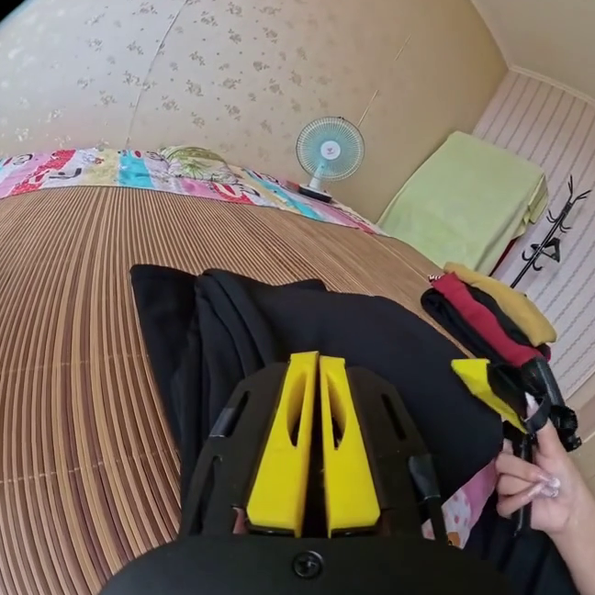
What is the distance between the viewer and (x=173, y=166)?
100.1 cm

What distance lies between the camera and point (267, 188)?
4.160 feet

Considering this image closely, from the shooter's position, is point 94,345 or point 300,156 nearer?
point 94,345

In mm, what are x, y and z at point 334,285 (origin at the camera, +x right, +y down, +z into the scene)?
(73, -26, 516)

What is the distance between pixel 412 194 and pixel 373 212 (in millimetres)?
411

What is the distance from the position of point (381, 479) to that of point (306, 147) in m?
1.673

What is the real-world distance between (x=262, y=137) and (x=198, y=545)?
1.792m

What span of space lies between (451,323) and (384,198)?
2.000 meters

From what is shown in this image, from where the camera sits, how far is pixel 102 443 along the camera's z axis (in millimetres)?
132

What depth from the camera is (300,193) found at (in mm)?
1545

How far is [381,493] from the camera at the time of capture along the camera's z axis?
0.054 meters

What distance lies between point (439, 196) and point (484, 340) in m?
1.961

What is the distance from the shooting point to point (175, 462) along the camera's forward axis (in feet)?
0.469

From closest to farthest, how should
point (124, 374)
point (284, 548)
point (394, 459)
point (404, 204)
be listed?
point (284, 548) → point (394, 459) → point (124, 374) → point (404, 204)

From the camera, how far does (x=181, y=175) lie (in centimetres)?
97.4

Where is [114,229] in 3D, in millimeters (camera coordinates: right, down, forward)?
(-315, -135, 393)

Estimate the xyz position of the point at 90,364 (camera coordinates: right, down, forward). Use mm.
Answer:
(-180, 45, 179)

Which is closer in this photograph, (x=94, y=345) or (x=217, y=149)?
(x=94, y=345)

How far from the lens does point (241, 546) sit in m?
0.038

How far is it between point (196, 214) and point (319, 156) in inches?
44.74

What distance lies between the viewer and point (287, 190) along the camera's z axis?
1.447 m

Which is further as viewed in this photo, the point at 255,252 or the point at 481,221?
the point at 481,221

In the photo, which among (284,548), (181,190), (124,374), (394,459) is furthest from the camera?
(181,190)
